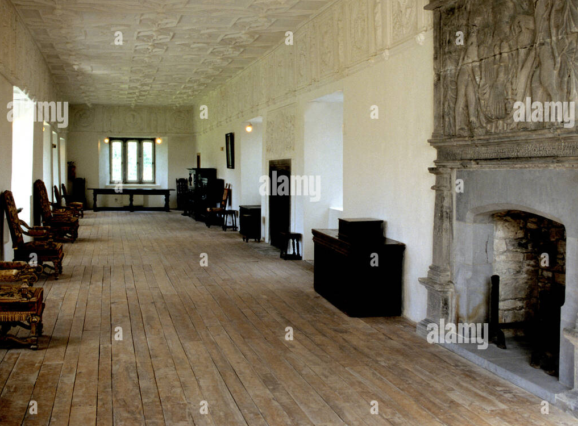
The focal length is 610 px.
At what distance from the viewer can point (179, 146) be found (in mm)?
24756

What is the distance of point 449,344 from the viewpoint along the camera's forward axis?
18.5ft

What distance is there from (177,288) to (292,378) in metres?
3.89

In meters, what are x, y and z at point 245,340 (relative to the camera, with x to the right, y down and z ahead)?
(-0.43, 1.24, 5.89)

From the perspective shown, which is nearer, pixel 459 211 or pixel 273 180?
pixel 459 211

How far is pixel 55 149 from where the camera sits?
18.7m

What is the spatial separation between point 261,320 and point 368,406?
262 cm

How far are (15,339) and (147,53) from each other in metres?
8.43

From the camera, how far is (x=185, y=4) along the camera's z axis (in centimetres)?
899

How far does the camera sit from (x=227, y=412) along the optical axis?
13.4 feet

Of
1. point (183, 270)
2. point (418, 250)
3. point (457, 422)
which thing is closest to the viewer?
point (457, 422)

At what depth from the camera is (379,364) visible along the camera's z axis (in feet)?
17.0

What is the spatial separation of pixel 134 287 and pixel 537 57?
6019 millimetres

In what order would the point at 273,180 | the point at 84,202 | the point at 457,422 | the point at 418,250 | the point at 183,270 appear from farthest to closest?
the point at 84,202 > the point at 273,180 > the point at 183,270 > the point at 418,250 > the point at 457,422

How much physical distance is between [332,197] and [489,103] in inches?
231

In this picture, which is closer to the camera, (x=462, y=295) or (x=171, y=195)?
(x=462, y=295)

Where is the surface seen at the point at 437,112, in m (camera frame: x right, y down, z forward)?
(1.45, -0.98, 5.93)

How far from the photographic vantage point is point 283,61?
11.7 meters

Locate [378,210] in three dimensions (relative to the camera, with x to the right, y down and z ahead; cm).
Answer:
(113, -3, 762)

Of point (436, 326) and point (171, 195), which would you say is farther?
point (171, 195)

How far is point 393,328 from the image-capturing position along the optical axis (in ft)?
21.0

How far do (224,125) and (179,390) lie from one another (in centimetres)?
1395

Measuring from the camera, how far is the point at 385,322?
6647 millimetres
